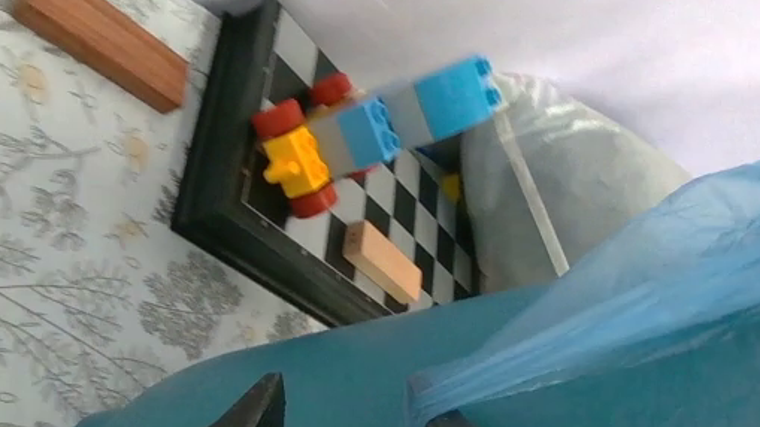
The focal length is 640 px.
If the photo were mistakenly rotated 180 degrees and then flipped top-to-bottom, which side of centre would the wooden block near (x=64, y=11) be on, right or left?
right
To shrink the gap between the wooden block near (x=64, y=11) and the yellow block near (x=297, y=170), which way in the picture should the wooden block near (x=64, y=11) be slid, left or right?
right
Suppose the planner mirrors the frame horizontally. Which side, right or left, holds the trash bag near (x=693, y=362)?
left
Suppose the picture is rotated 270 degrees clockwise. Is the trash bag near (x=693, y=362) then in the bottom or top half?
top
